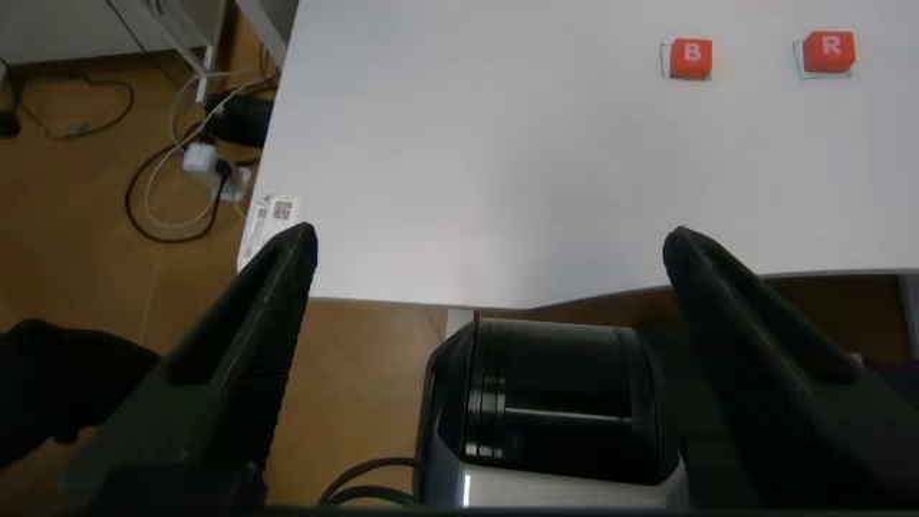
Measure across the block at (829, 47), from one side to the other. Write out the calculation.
Real span ≈ 3.3 cm
Edge pixels: (829, 32), (829, 72)
Apparent span = 72 - 32 = 40 px
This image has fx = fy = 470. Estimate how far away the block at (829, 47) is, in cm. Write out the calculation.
Depth = focal length × real span / apparent span = 470 × 3.3 / 40 = 38.8 cm
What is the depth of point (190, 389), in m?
0.07
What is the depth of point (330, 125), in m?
0.43
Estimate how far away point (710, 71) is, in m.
0.39
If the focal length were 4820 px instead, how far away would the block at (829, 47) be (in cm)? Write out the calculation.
Depth = focal length × real span / apparent span = 4820 × 3.3 / 40 = 397.6 cm
